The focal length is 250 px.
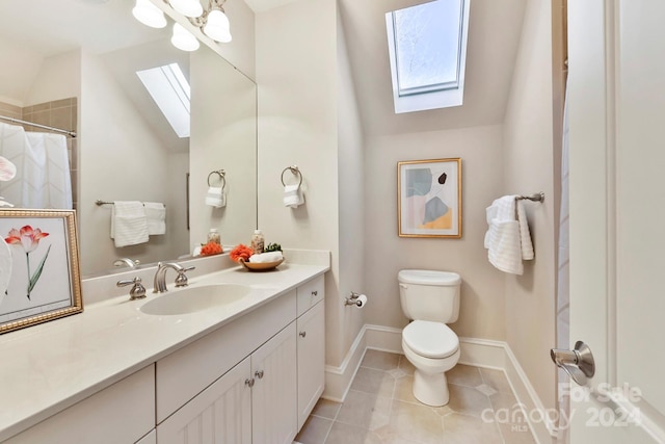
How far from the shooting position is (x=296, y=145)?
5.61 feet

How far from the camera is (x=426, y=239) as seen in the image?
218cm

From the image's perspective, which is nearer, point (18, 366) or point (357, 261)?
point (18, 366)

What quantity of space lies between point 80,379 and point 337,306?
128 centimetres

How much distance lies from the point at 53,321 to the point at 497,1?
2.54 metres

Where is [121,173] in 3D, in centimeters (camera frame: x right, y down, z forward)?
(-90, -21, 109)

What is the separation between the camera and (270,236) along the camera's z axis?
70.5 inches

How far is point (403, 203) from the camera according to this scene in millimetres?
2203

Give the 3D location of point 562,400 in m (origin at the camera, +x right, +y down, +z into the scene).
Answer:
(0.86, 0.67, 0.95)

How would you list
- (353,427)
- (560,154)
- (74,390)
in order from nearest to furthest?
(74,390), (560,154), (353,427)

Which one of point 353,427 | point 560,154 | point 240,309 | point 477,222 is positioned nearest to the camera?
point 240,309

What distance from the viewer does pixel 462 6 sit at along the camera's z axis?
1.66 m

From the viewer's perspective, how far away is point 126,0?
1.09 m

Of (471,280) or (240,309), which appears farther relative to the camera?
(471,280)

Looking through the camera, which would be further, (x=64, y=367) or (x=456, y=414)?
(x=456, y=414)

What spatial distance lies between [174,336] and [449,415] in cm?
163

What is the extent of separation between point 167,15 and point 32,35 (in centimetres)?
60

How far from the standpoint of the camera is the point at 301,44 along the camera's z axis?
1693mm

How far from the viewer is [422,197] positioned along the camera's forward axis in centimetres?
216

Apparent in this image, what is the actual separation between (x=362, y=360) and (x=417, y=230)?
1.17 m

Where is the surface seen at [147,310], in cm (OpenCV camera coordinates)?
(-70, 33, 96)

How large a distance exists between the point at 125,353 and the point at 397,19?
7.47 feet

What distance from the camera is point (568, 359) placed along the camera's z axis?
0.49m
